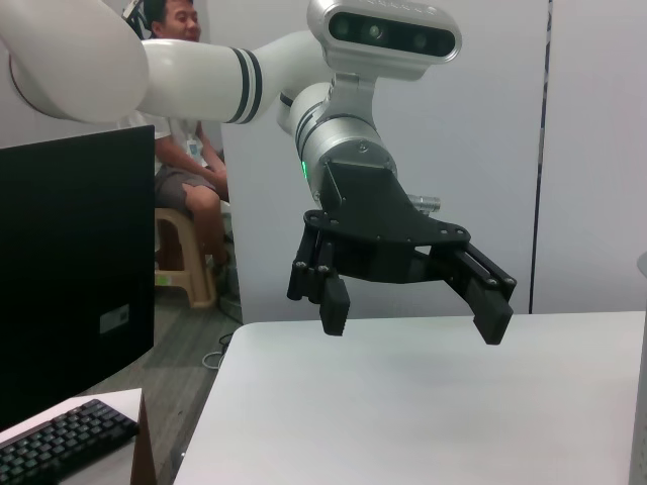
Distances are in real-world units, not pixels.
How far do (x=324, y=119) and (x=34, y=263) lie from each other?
458mm

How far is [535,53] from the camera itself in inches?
27.53

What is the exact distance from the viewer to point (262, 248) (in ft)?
2.678

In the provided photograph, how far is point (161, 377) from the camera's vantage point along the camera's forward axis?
2.132 m

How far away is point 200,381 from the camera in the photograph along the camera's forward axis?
6.850 feet

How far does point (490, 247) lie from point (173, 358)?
5.561 feet

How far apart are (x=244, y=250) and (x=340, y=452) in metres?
0.352

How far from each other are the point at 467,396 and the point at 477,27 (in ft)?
1.329

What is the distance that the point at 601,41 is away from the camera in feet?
2.260

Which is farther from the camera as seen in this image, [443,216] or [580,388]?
[443,216]

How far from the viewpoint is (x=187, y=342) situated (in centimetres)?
235.2

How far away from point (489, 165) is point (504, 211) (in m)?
0.066

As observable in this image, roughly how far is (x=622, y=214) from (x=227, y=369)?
1.692 ft

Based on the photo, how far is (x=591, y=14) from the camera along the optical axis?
67.9 centimetres

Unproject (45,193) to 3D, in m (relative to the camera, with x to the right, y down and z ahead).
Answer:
(-0.326, -0.061, 0.712)

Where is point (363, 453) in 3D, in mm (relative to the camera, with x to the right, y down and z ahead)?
(30, 181, 538)

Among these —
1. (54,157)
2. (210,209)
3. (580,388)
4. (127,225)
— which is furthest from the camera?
(210,209)

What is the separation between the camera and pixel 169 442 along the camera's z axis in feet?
5.891

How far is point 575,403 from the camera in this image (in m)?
0.590

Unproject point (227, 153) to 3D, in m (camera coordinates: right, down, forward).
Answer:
(-0.127, -0.117, 0.768)

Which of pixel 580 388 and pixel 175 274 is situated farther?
pixel 175 274

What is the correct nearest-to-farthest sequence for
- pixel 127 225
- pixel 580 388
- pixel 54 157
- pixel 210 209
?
pixel 580 388
pixel 54 157
pixel 127 225
pixel 210 209
